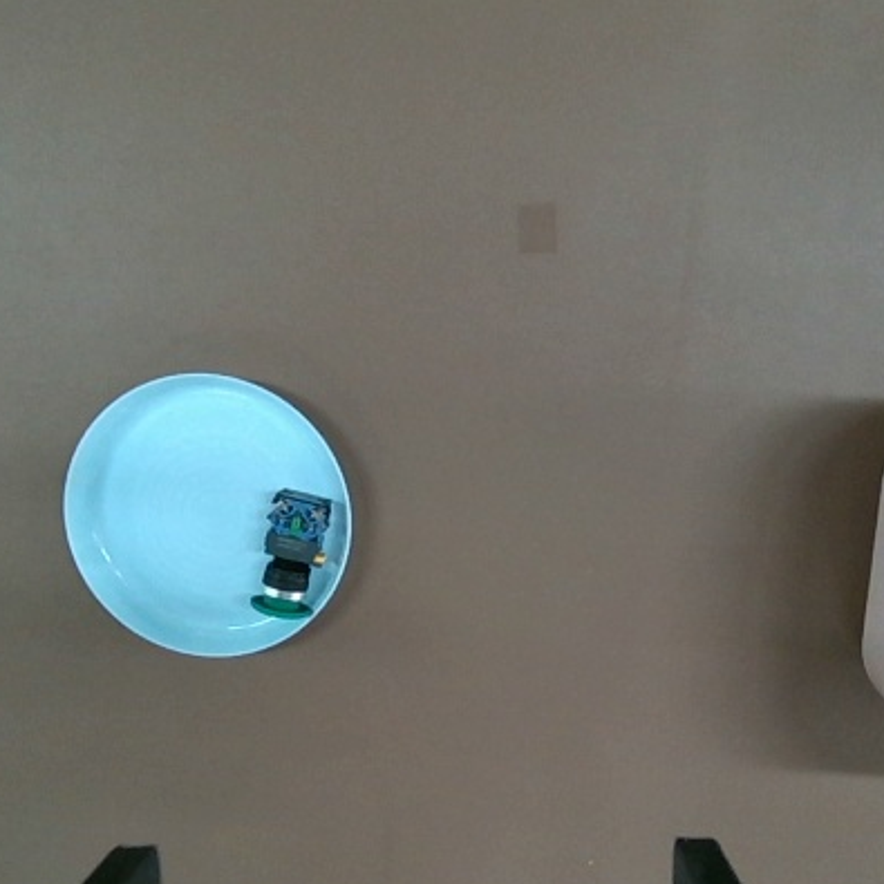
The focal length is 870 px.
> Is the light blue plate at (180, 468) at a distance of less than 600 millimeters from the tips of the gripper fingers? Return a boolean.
True
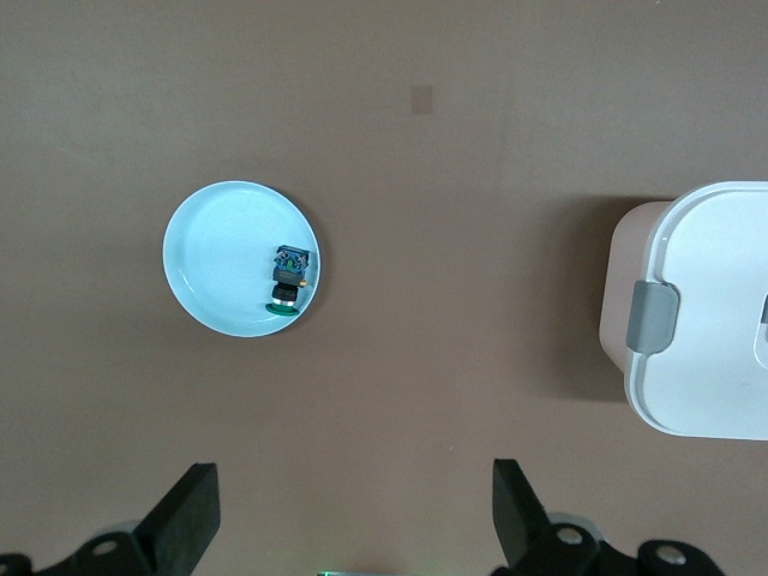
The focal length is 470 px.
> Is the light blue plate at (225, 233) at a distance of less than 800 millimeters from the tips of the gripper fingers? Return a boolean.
True
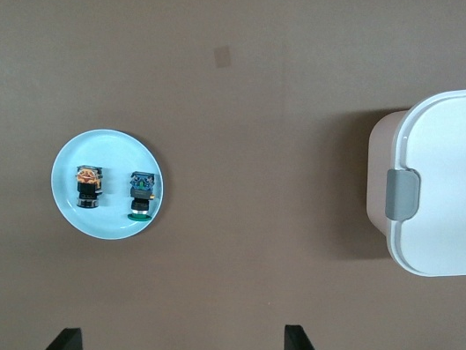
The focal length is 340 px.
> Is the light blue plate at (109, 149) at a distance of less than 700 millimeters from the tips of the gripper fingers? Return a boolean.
True
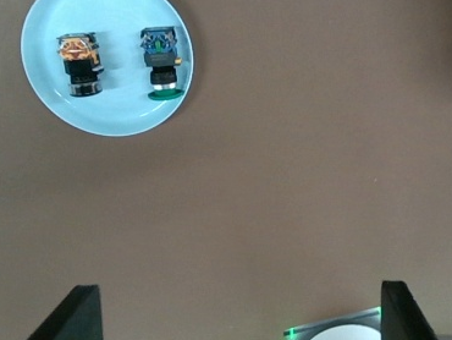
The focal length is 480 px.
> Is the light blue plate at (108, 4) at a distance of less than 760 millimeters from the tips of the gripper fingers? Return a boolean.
True
